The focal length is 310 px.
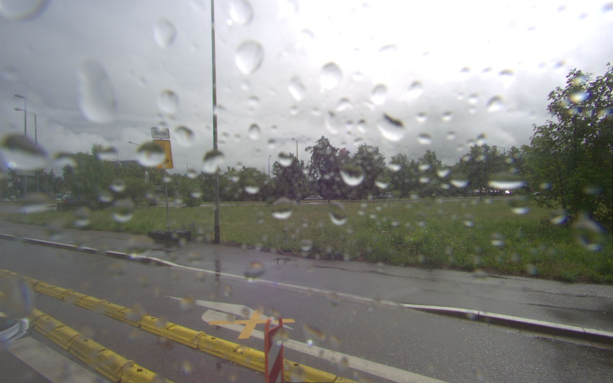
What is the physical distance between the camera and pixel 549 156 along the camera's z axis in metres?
10.8

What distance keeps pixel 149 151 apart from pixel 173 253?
12.0 ft

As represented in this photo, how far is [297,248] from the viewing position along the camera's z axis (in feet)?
27.2

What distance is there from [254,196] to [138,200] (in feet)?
153

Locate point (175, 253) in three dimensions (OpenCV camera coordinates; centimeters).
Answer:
(-336, 139, 802)

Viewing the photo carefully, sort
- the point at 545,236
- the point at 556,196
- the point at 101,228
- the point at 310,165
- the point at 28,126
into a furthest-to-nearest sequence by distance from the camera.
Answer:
the point at 310,165 > the point at 28,126 > the point at 101,228 > the point at 556,196 > the point at 545,236

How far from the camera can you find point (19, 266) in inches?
262

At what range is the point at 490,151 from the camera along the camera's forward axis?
55.4 meters

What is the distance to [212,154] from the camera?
10557mm

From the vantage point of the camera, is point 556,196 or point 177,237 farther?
point 556,196

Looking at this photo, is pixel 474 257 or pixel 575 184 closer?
pixel 474 257

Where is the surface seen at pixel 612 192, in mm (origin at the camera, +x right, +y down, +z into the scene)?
(10855, -149, 11140)

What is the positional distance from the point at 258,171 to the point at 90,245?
66.9 metres

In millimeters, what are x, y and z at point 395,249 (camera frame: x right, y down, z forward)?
(2037, 1146, 7191)

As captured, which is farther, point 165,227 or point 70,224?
point 70,224

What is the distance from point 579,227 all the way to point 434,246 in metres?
7.62

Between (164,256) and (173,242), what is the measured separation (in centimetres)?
216

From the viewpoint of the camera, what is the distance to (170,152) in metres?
10.2

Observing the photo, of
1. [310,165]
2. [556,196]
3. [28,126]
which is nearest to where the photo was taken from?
[556,196]

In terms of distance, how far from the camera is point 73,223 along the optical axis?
14.8 metres

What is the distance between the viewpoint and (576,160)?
10.9m

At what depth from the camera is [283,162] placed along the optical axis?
71.4 m

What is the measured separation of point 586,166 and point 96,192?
32.6 meters
